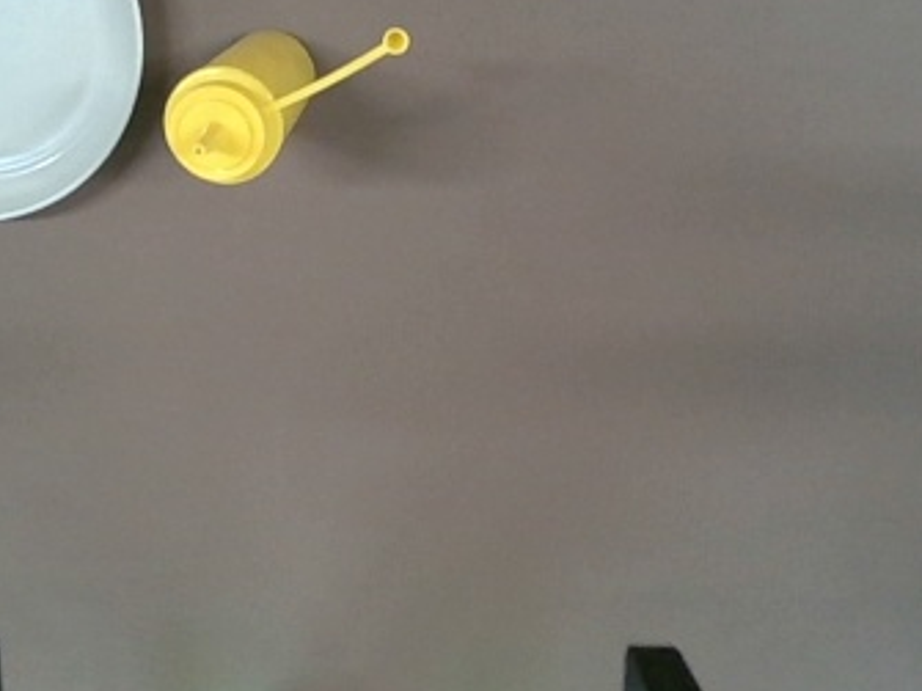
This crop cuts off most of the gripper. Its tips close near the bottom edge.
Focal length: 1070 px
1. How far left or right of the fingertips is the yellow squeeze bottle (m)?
0.047 to the left
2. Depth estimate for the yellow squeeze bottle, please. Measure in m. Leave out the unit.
0.408
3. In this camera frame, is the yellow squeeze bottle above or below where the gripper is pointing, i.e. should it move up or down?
up
